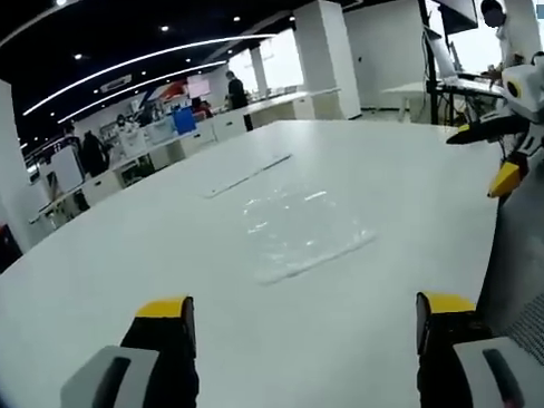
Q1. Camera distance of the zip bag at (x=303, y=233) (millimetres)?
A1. 375 millimetres.

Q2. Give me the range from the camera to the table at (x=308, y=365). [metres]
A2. 0.189 metres.

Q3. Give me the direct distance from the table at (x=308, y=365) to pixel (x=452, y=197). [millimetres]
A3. 359 millimetres.

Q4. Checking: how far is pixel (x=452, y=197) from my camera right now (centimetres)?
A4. 32.9 centimetres.

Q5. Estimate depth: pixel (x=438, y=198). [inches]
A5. 13.4 inches.

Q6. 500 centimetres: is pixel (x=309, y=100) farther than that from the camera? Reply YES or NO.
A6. NO.

